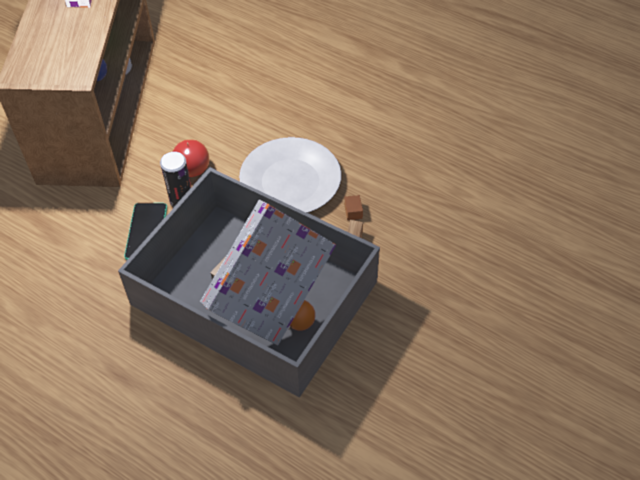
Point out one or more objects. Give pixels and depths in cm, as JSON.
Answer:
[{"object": "block", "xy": [353, 207], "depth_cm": 182.8}, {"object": "plate", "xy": [293, 172], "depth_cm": 192.0}]

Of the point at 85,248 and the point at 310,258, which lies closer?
the point at 310,258

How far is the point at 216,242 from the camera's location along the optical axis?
5.938ft

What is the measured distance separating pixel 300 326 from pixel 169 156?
45.4 cm

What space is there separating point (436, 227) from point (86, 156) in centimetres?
75.8

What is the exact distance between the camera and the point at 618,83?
2081mm

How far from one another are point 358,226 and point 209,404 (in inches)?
18.87

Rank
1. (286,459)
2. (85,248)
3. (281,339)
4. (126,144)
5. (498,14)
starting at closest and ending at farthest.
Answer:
(286,459), (281,339), (85,248), (126,144), (498,14)

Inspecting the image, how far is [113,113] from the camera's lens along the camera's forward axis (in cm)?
183.5

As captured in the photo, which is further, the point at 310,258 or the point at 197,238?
the point at 197,238

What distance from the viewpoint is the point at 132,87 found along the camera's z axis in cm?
207.3

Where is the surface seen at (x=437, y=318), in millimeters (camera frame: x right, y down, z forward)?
(231, 155, 1697)

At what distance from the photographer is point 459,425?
156.4 centimetres

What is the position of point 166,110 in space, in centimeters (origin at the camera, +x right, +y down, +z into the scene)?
(-36.4, -30.7, 204.5)

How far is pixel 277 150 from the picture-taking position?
1.947 meters

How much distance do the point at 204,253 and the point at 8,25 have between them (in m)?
0.925

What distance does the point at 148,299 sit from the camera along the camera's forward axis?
64.96 inches

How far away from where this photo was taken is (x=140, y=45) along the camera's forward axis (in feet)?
7.091
